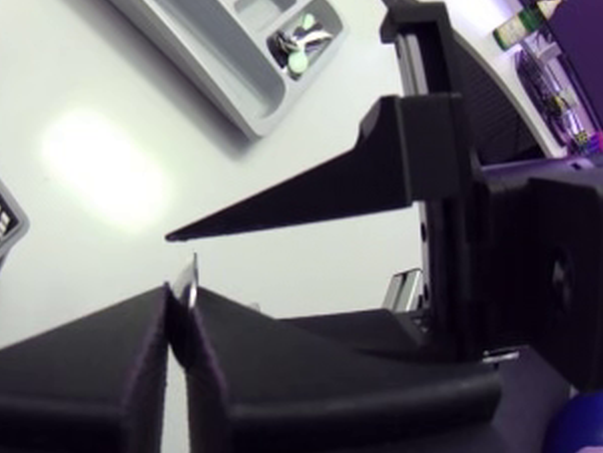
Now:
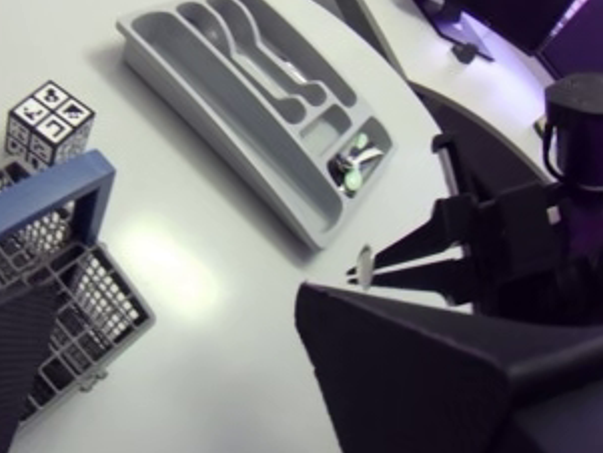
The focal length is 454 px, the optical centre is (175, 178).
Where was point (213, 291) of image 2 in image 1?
[130, 190]
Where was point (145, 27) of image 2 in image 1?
out of view
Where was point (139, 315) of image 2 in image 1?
[9, 219]
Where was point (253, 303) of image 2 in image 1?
[178, 201]
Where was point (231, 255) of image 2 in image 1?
[151, 144]
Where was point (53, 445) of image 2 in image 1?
out of view
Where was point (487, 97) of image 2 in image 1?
out of view
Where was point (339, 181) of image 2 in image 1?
[281, 61]
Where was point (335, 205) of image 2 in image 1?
[276, 87]
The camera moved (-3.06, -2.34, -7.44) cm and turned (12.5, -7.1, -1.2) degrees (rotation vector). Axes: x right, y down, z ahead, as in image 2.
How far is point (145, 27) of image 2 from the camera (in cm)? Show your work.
In image 1: out of view, so can't triangulate
Estimated depth ≈ 55.7 cm
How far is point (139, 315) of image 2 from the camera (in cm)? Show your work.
In image 1: (9, 219)
Lens distortion: too large to triangulate
Estimated depth ≈ 27.6 cm
